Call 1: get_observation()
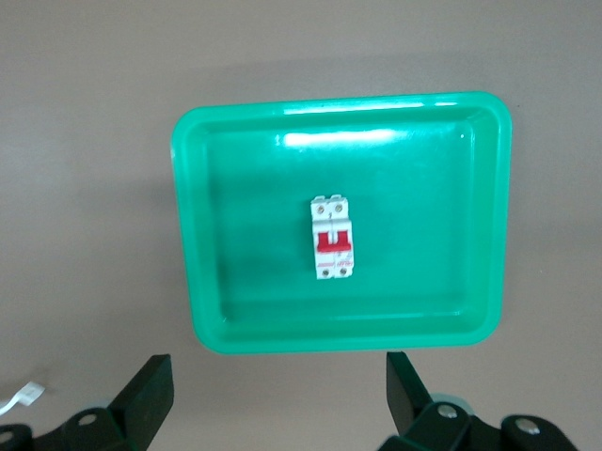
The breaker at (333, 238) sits 33.7 cm from the camera.
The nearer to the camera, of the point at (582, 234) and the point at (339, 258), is the point at (339, 258).
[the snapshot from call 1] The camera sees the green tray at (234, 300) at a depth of 42.0 cm.
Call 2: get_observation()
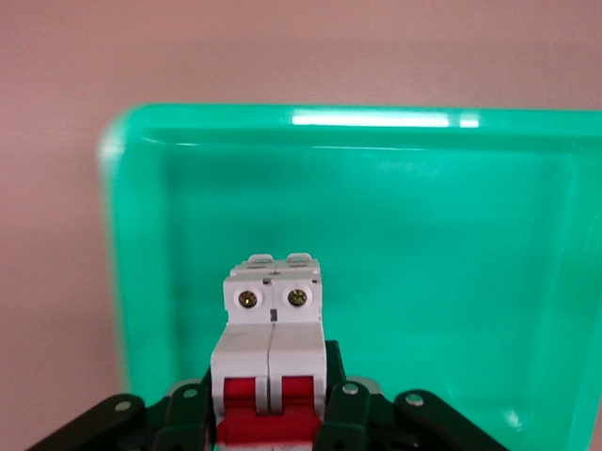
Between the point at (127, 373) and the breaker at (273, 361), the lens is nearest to the breaker at (273, 361).
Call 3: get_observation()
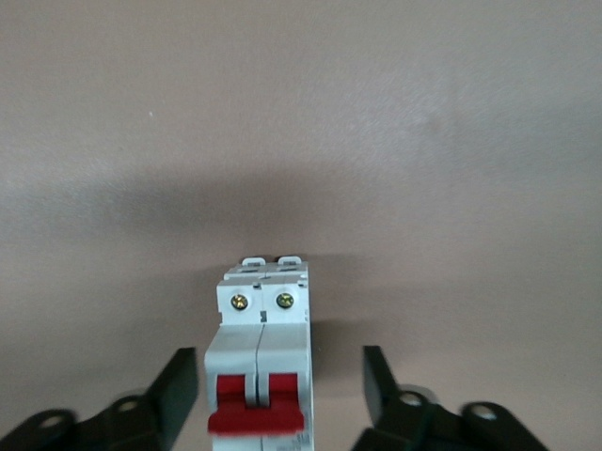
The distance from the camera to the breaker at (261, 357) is 12.5 cm.
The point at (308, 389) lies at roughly 12.6 cm from the camera.
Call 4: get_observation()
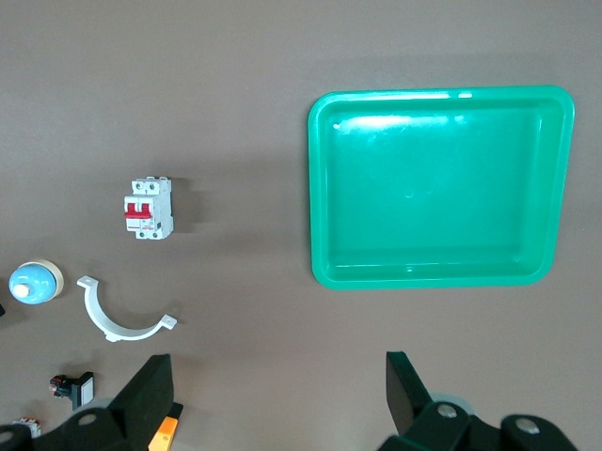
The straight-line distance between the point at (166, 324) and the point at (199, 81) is 35.2 cm.
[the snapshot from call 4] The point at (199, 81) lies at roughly 47.1 cm from the camera.
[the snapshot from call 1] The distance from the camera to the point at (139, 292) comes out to 42.0 cm.
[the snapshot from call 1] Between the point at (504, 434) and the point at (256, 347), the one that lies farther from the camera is the point at (256, 347).
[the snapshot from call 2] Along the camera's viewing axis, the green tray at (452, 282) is 26.7 cm out.
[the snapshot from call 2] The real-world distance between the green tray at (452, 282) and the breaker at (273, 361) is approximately 19.2 cm.
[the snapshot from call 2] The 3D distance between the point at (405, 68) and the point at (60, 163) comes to 24.8 cm.
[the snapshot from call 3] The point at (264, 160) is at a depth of 17.3 cm.
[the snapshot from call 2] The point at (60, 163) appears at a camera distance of 25.8 cm.
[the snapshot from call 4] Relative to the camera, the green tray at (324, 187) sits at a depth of 48.9 cm.
